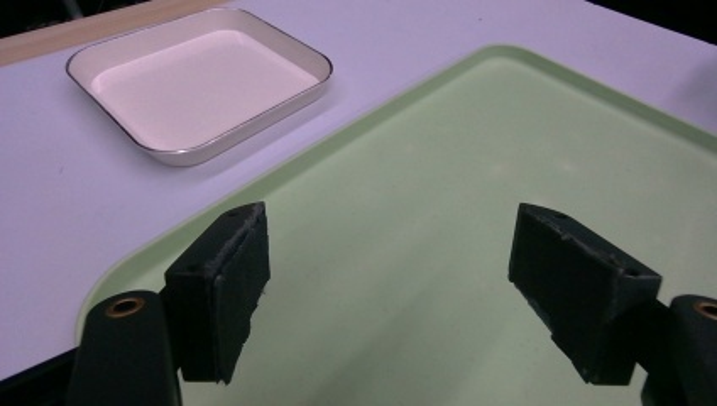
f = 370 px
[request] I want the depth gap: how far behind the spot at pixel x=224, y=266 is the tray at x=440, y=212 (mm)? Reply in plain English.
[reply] The tray at x=440, y=212 sits 153mm further back.
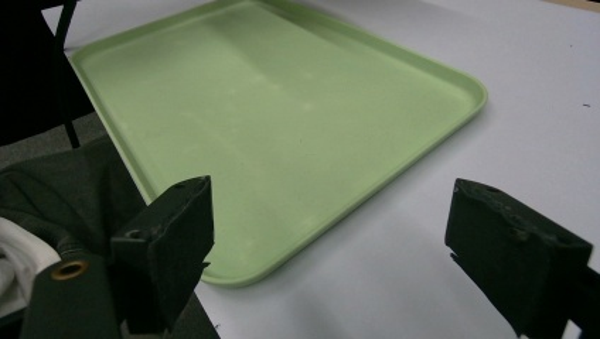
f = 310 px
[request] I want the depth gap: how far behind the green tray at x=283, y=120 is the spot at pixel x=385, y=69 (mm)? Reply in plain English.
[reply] The spot at pixel x=385, y=69 sits 39mm further back.
